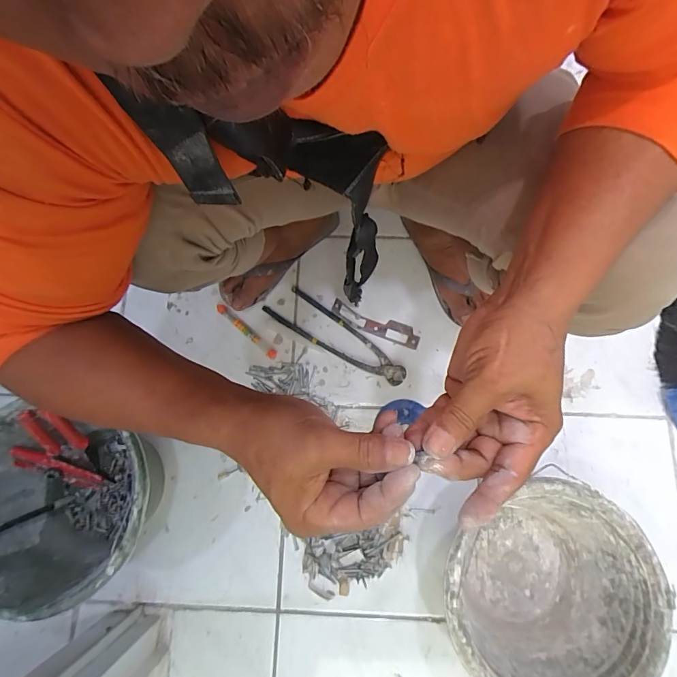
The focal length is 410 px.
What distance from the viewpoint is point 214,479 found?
638 mm

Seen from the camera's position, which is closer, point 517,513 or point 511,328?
point 511,328

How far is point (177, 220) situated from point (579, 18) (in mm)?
292

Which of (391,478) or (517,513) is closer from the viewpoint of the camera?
(391,478)

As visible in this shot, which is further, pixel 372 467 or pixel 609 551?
pixel 609 551

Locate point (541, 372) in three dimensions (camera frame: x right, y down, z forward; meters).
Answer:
(0.122, 0.021, 0.248)

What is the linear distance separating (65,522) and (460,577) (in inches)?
21.77

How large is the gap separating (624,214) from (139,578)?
727 mm

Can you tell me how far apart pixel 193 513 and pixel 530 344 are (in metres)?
0.57

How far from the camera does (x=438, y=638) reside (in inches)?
23.20

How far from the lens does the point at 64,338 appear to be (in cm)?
32.0

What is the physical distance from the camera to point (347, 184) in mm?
357

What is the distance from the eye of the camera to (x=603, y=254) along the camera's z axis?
264 millimetres

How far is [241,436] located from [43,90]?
221 mm

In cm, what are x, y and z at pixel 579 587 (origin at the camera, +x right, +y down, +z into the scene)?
(33.0, 34.1, 56.5)

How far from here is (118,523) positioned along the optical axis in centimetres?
60.5

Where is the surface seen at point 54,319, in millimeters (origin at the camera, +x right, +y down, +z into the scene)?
(-222, -15, 322)

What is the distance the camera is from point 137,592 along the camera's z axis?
0.60 meters

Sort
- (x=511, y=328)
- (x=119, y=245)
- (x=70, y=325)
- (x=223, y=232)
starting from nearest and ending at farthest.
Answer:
(x=511, y=328), (x=119, y=245), (x=70, y=325), (x=223, y=232)

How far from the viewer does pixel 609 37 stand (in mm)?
215

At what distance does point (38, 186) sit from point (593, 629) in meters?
0.73

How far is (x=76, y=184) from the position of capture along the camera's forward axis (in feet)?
0.81

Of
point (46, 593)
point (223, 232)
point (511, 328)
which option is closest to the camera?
point (511, 328)
